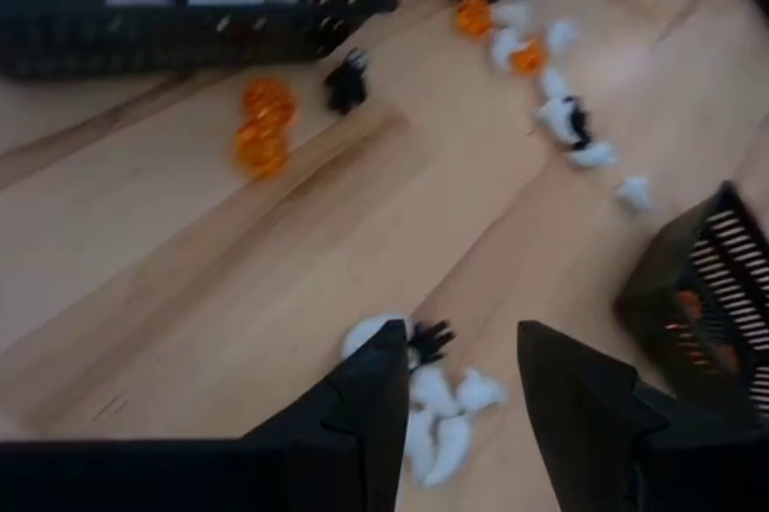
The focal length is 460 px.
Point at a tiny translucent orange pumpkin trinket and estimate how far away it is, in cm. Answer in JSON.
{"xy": [529, 59], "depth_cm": 29.6}
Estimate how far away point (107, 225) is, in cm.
16.8
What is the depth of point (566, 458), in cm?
7.9
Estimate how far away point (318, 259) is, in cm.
20.4
